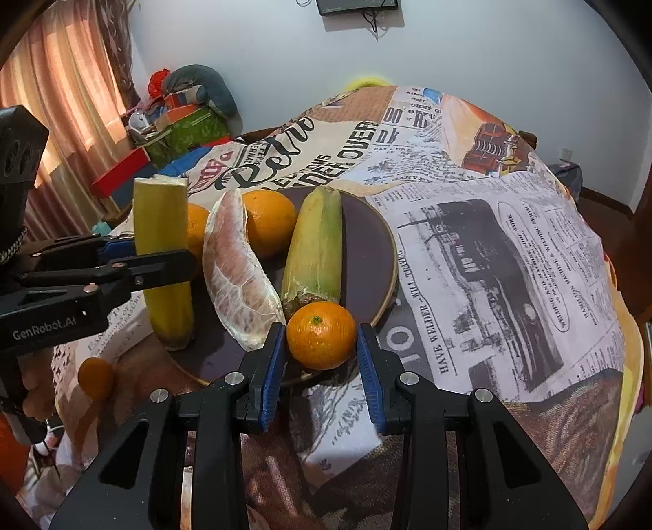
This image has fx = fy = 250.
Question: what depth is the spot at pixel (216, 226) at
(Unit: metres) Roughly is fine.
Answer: 0.15 metres

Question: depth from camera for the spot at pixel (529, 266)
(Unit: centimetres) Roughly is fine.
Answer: 15 centimetres

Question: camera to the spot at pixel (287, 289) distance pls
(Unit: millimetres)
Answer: 137 millimetres

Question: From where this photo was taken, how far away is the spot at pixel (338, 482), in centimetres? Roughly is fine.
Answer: 9 centimetres

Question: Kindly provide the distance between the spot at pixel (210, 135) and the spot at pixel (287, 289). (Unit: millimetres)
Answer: 1641 millimetres

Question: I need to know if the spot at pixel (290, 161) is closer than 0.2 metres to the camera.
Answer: No

